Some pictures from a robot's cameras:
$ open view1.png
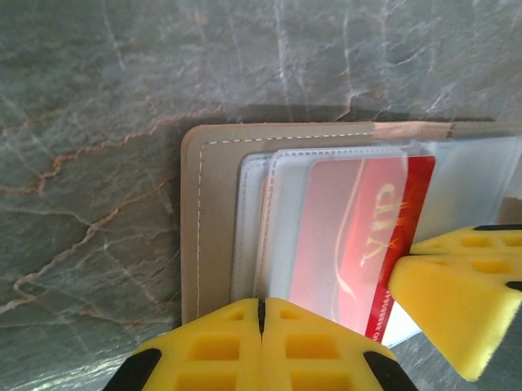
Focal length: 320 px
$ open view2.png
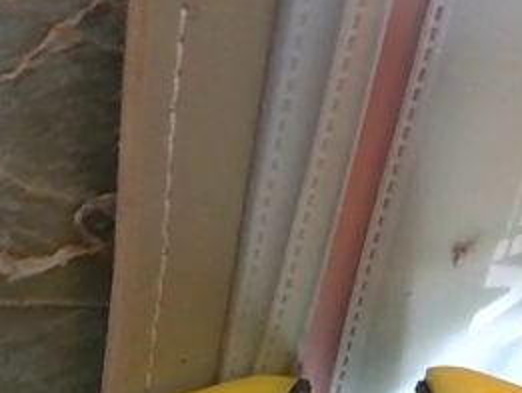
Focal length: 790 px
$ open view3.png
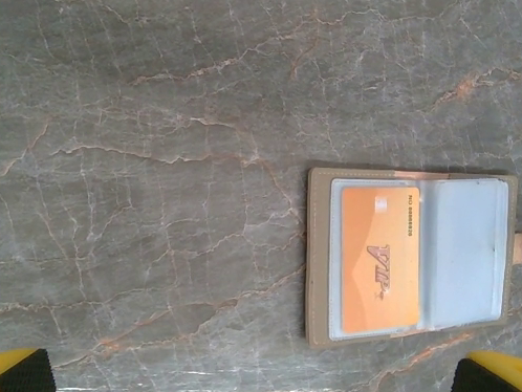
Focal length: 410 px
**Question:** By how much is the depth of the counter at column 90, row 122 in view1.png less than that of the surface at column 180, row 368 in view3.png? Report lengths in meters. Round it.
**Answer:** 0.15 m

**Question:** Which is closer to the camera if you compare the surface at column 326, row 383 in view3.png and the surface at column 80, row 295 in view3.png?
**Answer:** the surface at column 80, row 295 in view3.png

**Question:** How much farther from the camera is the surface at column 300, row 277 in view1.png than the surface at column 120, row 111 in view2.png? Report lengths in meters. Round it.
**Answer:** 0.02 m

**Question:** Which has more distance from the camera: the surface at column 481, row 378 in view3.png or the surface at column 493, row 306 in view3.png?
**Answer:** the surface at column 493, row 306 in view3.png

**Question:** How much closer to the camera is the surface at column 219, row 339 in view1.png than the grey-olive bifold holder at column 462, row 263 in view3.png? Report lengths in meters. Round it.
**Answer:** 0.19 m

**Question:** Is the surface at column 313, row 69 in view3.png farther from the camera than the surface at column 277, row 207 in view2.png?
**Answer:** yes

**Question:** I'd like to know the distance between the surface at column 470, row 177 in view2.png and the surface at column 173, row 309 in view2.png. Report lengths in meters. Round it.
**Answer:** 0.04 m

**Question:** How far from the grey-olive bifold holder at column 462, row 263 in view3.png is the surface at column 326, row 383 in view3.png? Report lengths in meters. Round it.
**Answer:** 0.11 m

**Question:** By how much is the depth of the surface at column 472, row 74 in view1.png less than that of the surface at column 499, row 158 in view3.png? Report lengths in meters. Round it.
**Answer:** 0.17 m

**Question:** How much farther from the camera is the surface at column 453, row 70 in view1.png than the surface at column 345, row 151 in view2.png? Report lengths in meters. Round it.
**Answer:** 0.03 m

